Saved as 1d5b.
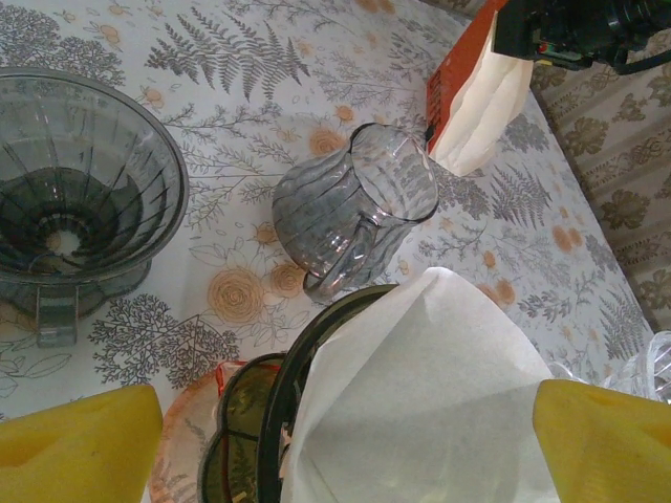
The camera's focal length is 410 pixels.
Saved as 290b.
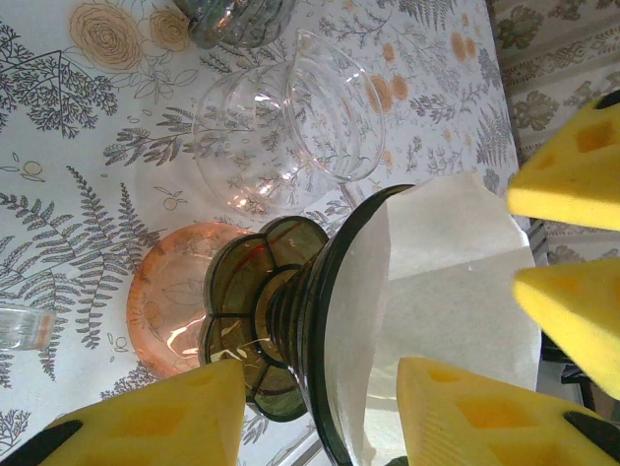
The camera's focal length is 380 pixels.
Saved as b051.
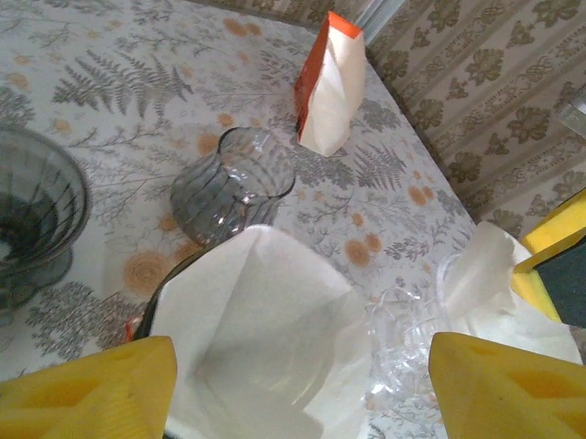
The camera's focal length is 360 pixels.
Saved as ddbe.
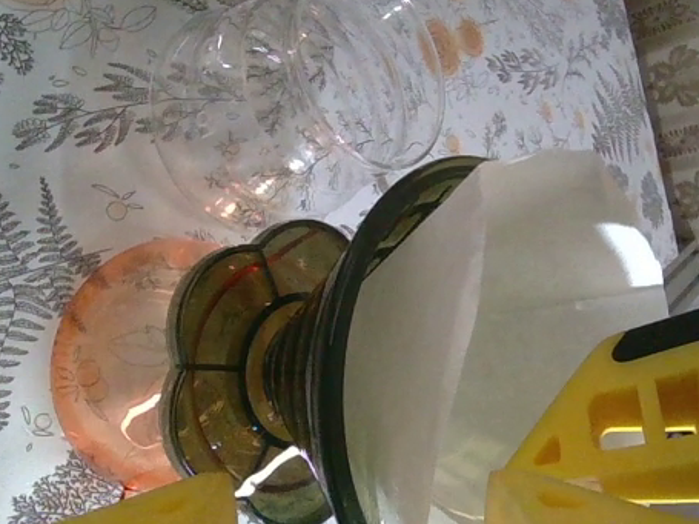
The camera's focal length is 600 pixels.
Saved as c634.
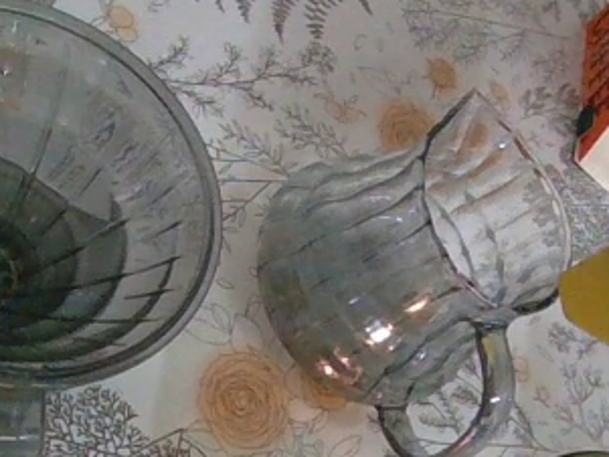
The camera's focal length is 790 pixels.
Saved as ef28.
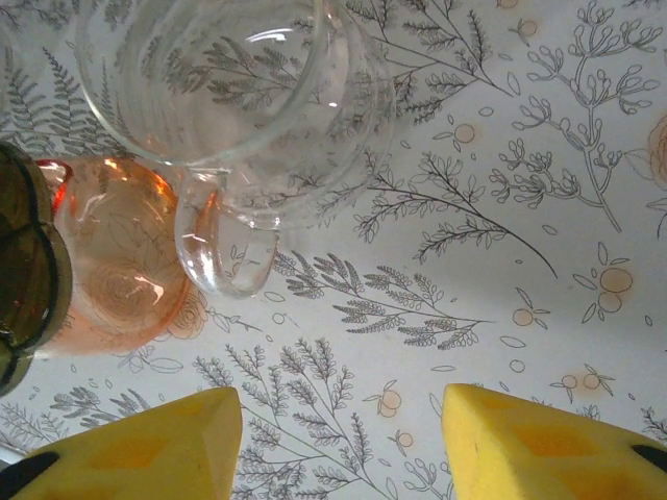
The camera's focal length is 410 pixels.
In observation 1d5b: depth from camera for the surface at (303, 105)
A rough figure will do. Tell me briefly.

Close to 0.39 metres.

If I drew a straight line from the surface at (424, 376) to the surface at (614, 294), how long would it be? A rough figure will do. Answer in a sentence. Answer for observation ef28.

It comes to 0.09 metres.

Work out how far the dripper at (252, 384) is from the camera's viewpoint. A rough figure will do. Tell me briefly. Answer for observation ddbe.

Somewhere near 0.18 metres.

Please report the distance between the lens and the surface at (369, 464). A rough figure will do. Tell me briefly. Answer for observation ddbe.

0.10 metres.

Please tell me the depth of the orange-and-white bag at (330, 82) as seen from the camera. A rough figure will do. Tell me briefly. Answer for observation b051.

Roughly 0.46 metres from the viewpoint.

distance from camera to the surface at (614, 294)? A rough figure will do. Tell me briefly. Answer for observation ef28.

0.18 metres.

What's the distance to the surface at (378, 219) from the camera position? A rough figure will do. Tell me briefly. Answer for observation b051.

0.53 metres.

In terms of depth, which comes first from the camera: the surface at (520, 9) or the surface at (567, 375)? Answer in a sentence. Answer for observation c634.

The surface at (567, 375) is closest.

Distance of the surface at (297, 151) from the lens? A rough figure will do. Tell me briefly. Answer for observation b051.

About 0.50 metres from the camera.

